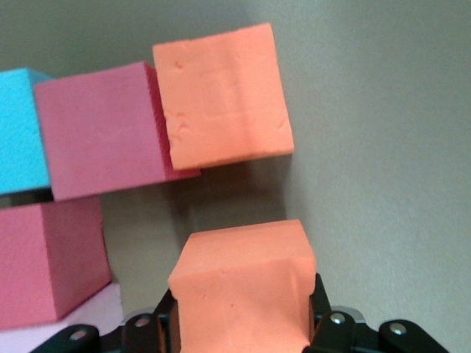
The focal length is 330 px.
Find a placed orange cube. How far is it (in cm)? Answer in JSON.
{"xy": [223, 94], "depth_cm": 15.2}
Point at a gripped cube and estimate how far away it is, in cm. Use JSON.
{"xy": [243, 289], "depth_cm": 13.0}
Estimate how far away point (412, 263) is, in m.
0.207
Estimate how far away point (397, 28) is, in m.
0.206
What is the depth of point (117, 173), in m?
0.156
